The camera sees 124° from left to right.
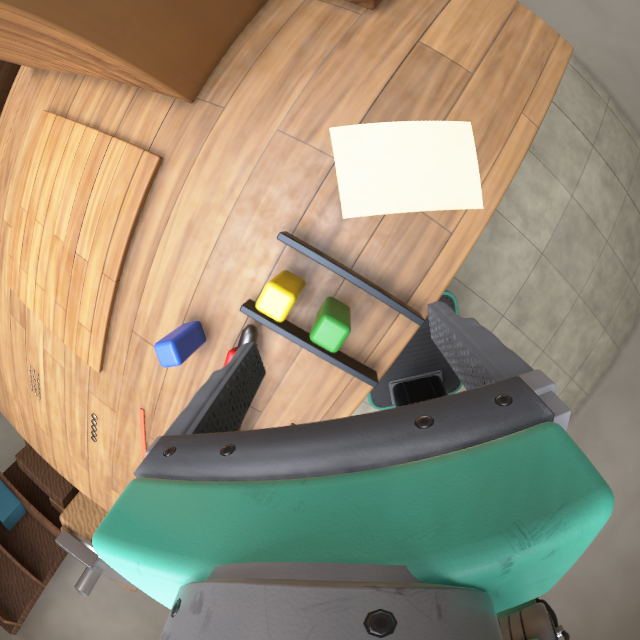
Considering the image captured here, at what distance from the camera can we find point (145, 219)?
1.818ft

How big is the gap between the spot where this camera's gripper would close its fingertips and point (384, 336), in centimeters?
42.5

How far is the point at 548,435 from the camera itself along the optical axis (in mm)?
44

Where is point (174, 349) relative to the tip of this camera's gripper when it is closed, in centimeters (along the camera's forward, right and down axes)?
(31.9, -28.5, 4.2)

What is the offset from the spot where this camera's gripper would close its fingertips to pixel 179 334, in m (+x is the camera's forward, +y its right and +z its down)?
(0.347, -0.288, 0.015)

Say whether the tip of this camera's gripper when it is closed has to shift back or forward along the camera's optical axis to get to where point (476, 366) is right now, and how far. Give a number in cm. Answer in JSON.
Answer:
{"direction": "back", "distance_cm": 8.2}

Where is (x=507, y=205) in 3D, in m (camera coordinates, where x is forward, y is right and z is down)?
(1.210, 0.947, -0.578)

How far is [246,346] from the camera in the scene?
0.182m

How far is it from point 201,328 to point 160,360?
0.411 feet

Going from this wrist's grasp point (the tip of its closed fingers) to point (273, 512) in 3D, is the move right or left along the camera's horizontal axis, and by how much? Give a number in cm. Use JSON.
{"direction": "left", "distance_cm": 2.3}

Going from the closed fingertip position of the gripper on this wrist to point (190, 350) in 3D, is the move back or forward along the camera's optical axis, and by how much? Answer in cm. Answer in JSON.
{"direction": "forward", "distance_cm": 36.8}

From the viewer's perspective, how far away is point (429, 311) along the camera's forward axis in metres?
0.167

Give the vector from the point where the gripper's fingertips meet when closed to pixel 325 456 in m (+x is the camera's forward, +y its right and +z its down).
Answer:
(-0.123, -0.013, 0.018)

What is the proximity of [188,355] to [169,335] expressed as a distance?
0.185 ft

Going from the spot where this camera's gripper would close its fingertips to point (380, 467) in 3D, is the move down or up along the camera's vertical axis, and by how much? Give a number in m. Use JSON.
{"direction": "down", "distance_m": 0.018}

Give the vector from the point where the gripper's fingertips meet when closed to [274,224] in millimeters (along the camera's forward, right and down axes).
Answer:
(356, -101, -195)

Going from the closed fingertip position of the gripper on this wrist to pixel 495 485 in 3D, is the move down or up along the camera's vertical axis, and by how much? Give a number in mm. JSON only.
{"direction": "down", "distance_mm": 16}

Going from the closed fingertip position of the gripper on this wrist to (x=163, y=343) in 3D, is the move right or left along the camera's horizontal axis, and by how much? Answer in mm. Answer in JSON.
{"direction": "left", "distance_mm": 309}

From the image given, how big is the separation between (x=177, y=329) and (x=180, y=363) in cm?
9.2

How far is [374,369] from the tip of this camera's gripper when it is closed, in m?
0.456
